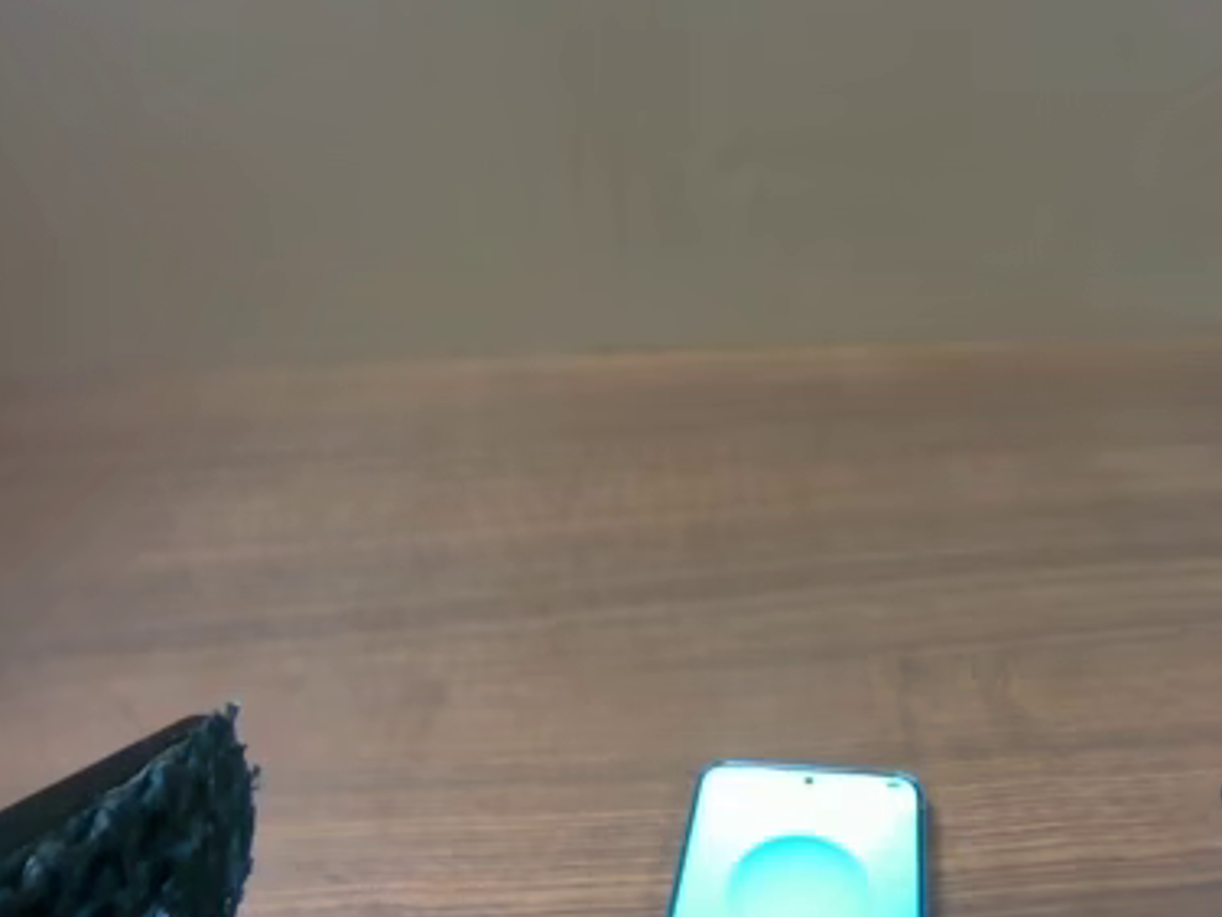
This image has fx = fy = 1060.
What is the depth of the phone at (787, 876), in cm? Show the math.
Real size ≈ 7.0 cm
Edges: (677, 876), (924, 876)
Apparent size = 924 - 677 = 247 px
Distance from the camera = focal length * real size / apparent size = 1060 * 7.0 / 247 = 30.0 cm
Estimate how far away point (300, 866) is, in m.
0.305
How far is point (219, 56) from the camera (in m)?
0.532
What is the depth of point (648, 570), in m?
0.435
